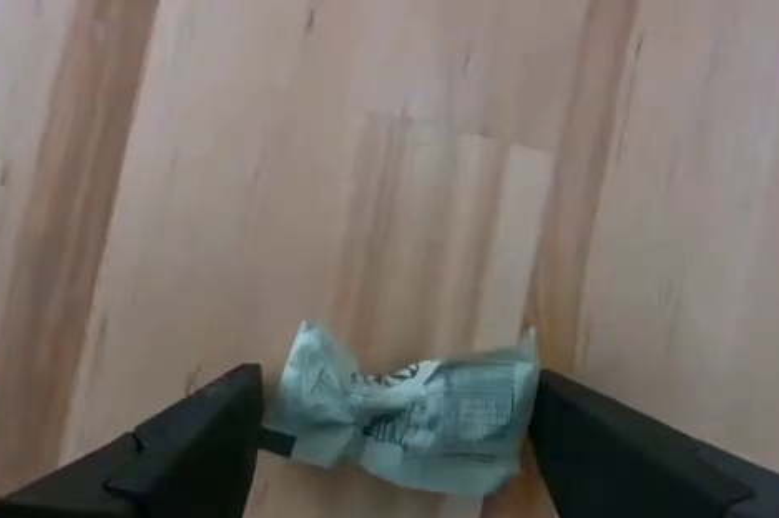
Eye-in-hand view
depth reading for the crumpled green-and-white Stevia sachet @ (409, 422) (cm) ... 10.2
